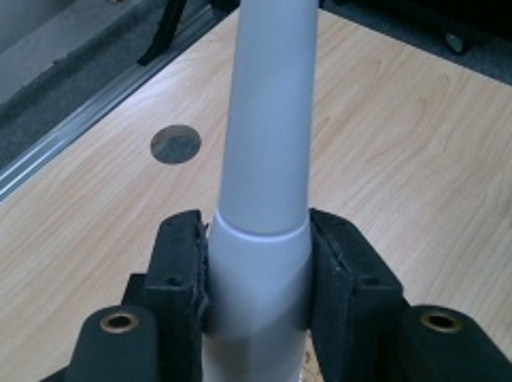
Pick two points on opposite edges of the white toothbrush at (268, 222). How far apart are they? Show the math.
Real size ≈ 1.9 cm
Opposite edges: (214, 220), (309, 225)
Size in pixels = √((309 − 214)² + (225 − 220)²) = 95 px
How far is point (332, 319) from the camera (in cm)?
8.4
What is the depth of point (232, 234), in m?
0.088
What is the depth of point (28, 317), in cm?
36.7
